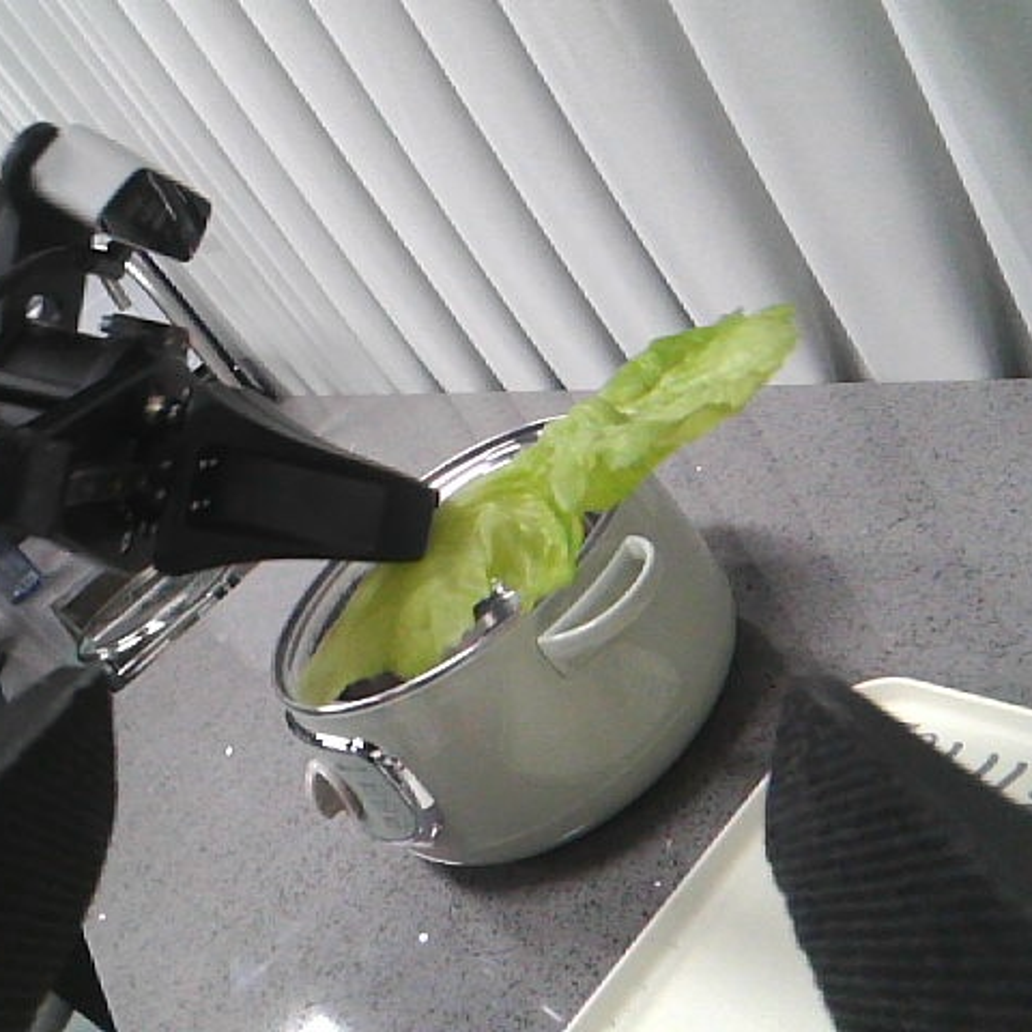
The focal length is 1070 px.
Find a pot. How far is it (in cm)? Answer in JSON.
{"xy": [491, 757], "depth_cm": 50.1}
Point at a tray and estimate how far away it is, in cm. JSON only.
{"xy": [717, 966], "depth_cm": 44.1}
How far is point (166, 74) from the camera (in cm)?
119.6
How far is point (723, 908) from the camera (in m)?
0.461
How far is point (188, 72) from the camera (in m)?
1.148
